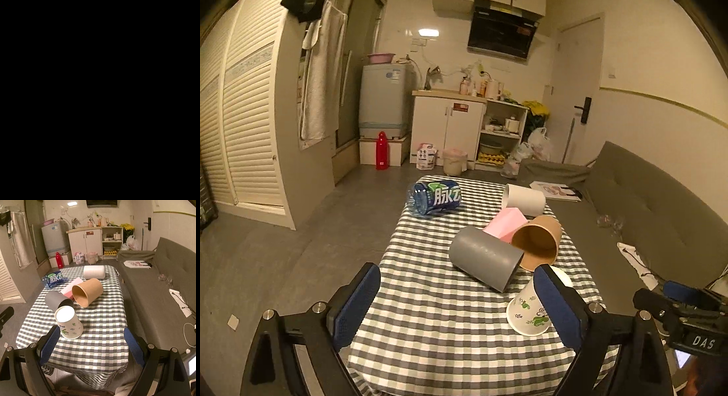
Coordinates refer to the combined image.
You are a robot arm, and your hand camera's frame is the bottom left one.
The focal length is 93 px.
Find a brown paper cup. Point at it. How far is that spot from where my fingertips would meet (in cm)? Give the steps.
Where the fingertips would meet: at (93, 326), depth ≈ 12.9 cm
Brown paper cup: at (87, 293), depth ≈ 28.5 cm
Forward = object depth - fingertip depth = 28.5 - 12.9 = 15.6 cm
Right of the fingertips ≈ -1.7 cm
Down from the fingertips ≈ -6.2 cm
Total distance = √(forward² + right² + down²) = √(15.6² + (-1.7)² + (-6.2)²) = 16.9 cm
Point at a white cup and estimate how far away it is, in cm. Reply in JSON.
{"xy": [94, 272], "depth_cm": 42.5}
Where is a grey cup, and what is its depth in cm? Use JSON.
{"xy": [58, 301], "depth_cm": 27.5}
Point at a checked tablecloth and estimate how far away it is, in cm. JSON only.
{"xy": [101, 336], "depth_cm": 25.0}
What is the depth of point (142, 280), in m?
0.772
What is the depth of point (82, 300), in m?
0.360
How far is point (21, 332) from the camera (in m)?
0.266
